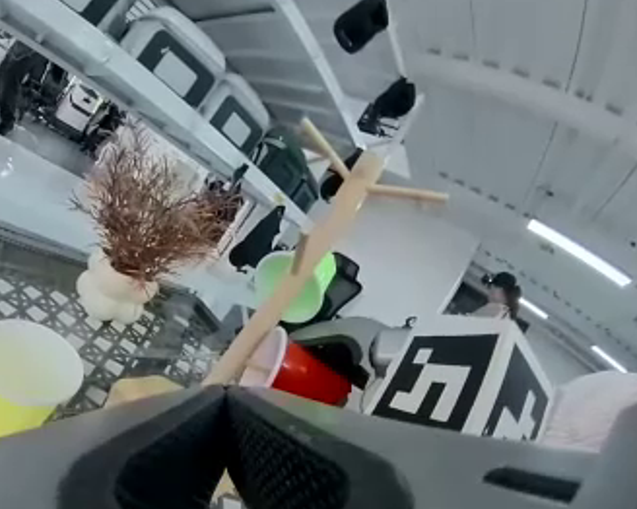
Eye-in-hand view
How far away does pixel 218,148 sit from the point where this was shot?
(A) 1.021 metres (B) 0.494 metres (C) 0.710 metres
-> (C)
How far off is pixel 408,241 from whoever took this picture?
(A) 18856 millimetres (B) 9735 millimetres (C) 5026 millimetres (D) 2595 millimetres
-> (C)
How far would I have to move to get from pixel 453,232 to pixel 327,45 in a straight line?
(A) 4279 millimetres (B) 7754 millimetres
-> (A)
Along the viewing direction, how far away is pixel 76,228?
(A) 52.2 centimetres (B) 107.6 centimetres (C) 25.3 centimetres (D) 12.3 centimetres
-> (A)
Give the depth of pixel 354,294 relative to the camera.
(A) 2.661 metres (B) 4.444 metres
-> (A)
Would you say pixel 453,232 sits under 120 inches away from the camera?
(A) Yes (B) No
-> (B)
